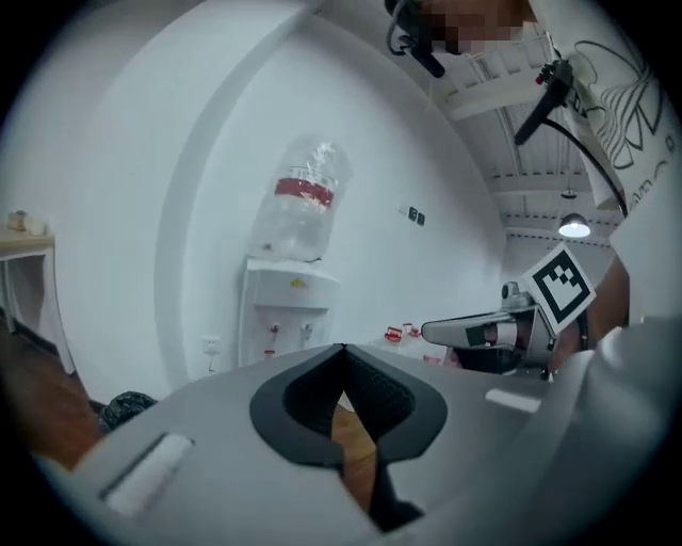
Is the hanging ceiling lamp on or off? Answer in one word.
On
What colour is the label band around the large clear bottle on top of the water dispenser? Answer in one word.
Red
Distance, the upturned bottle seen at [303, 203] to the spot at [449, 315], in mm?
~2149 mm.
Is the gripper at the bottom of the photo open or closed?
Closed, with its tips together
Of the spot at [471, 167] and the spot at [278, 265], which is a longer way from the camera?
The spot at [471, 167].
